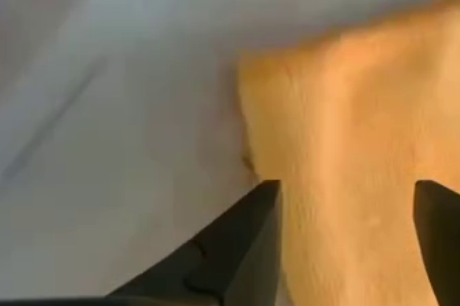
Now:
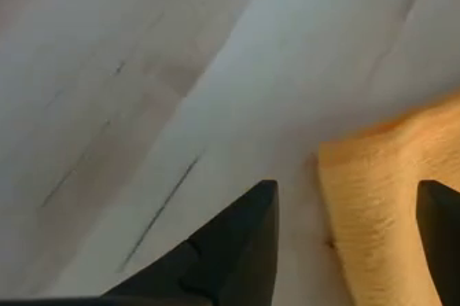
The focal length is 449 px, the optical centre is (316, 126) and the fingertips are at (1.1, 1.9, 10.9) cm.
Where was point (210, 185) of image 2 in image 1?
[115, 92]
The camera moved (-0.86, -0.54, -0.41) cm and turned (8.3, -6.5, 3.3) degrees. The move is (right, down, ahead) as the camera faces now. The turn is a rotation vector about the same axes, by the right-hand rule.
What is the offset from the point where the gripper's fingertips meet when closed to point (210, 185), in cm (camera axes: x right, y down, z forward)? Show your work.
Same point in image 1: (115, 92)
Lens distortion: small
With the camera's turn undone = (115, 92) rotated by (-8.3, 6.5, -3.3) degrees = (174, 167)
Disparity in x = 174 - 210 = -36 px
Pixels from centre = 174 - 316 = -142 px
Depth = (focal length * move right - pixels from centre * move ahead) / disparity = (449 * (-0.86) - (-142) * (-0.41)) / (-36) = (-386.14 - 58.22) / (-36) = -444.36 / (-36) = 12.3 cm
Right of the camera = (x - centre x) * depth / focal length = (210 - 316) * 12.3 / 449 = -2.9 cm
Down from the camera = (y - centre y) * depth / focal length = (185 - 126) * 12.3 / 449 = 1.6 cm
From the fingertips = (right, down, depth) - fingertips = (-2.9, 1.6, 12.3) - (1.1, 1.9, 10.9) = (-4.0, -0.3, 1.4) cm
If I closed now, would that point be between the fingertips? maybe
